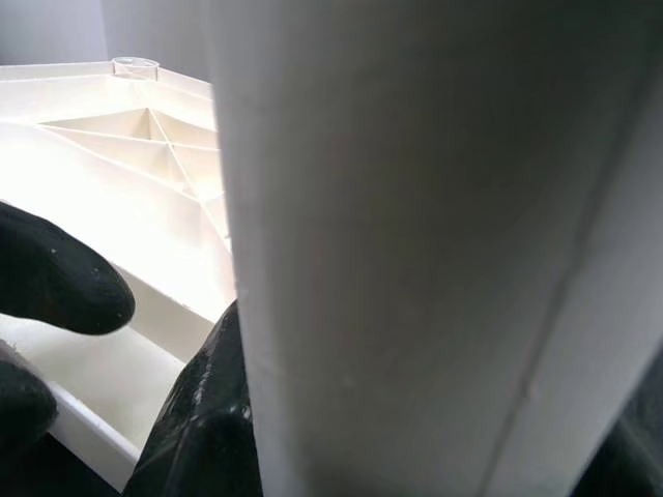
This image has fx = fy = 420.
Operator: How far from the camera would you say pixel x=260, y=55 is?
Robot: approx. 2.0 inches
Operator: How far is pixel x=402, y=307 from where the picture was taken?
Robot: approx. 2.2 inches
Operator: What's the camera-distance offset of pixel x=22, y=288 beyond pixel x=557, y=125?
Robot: approx. 2.6 inches
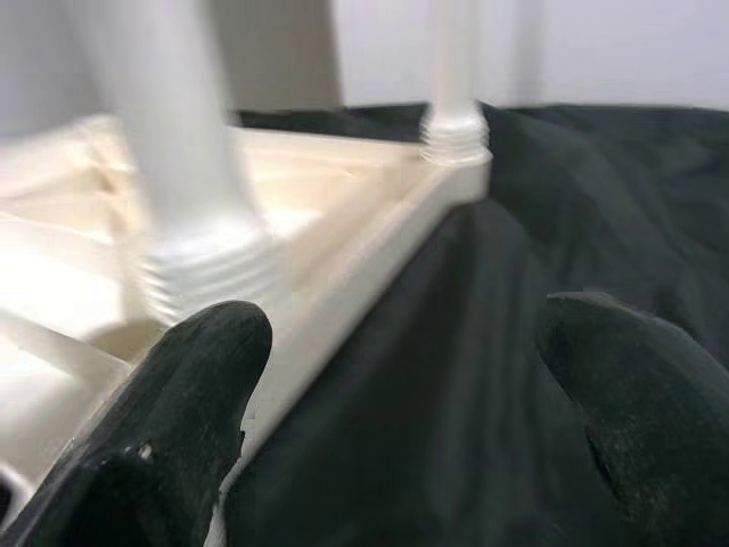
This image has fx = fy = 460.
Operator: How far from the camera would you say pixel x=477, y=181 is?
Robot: approx. 14.1 inches
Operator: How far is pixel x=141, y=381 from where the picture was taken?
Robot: approx. 2.6 inches
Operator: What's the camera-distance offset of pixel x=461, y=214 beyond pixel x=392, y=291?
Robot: approx. 3.4 inches
